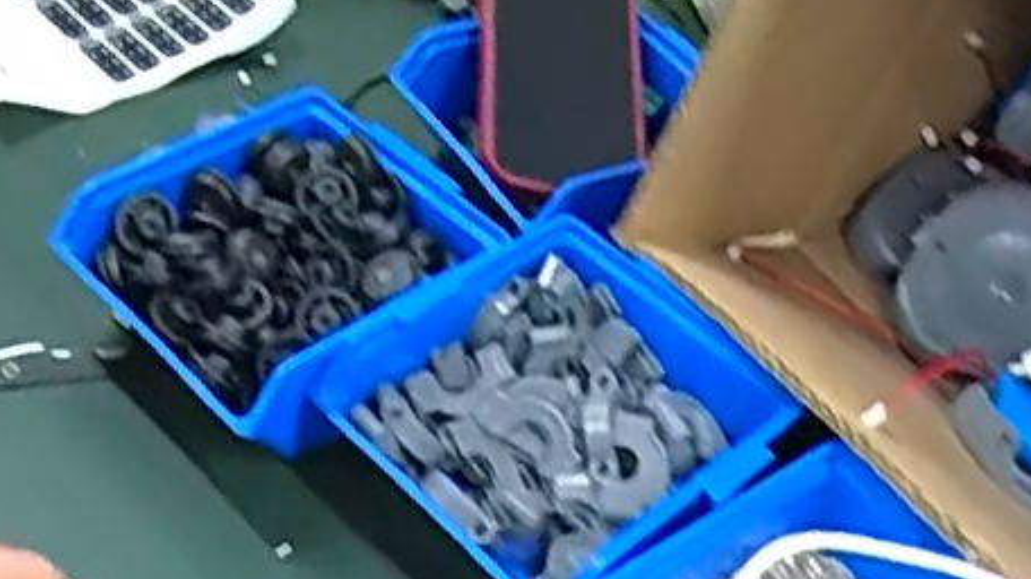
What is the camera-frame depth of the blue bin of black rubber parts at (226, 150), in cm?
50.1
